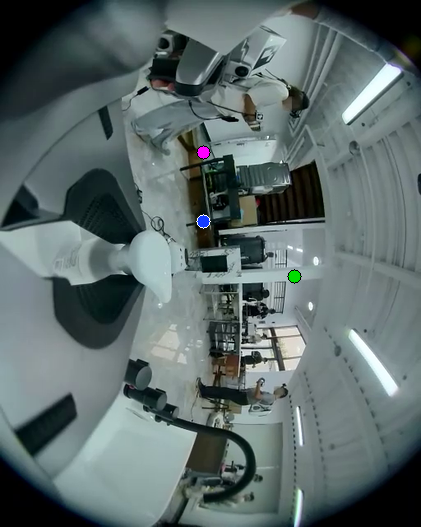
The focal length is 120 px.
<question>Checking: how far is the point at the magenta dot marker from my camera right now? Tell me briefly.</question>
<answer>Around 2.15m.</answer>
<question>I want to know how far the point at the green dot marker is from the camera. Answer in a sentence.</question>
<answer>It's roughly 2.09m from the lens.</answer>
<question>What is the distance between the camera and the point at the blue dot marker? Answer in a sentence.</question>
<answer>I'd estimate 1.88m.</answer>
